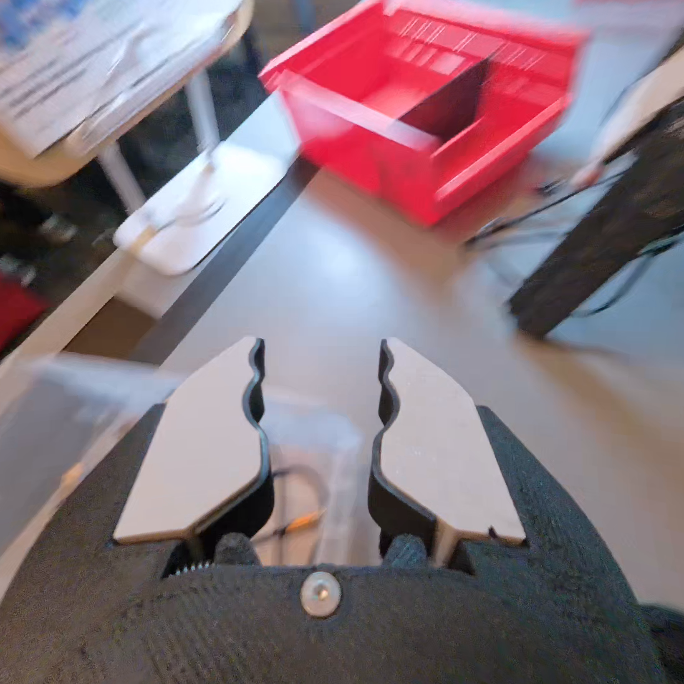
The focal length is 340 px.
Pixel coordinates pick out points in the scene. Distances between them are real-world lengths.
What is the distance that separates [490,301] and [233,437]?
33.0 cm

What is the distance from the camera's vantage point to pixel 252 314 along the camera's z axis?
1.258ft

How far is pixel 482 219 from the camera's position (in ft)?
1.340

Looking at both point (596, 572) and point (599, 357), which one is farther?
point (599, 357)

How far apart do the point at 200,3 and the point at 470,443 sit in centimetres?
49.5

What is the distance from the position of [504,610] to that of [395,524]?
1.03 inches

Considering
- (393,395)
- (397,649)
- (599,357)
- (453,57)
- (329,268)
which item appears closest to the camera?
(397,649)

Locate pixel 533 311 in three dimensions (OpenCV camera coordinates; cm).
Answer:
(16.0, -2.4, 29.6)

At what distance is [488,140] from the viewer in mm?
471

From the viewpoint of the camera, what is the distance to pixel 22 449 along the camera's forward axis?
27.2cm

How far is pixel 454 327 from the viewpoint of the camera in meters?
0.343

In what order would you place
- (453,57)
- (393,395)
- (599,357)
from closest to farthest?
(393,395), (599,357), (453,57)

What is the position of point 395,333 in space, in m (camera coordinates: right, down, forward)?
(0.053, -0.006, 0.348)

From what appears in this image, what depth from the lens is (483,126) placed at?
1.592 ft

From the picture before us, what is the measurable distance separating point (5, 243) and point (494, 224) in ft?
7.663

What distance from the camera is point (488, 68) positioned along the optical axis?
436mm

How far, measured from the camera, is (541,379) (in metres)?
0.306

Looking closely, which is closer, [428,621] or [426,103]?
[428,621]

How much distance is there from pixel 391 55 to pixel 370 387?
1.677 ft

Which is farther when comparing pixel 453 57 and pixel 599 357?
pixel 453 57

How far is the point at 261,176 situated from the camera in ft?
1.643

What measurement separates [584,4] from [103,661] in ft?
2.973

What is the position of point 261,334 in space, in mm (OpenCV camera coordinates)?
(-90, -6, 368)
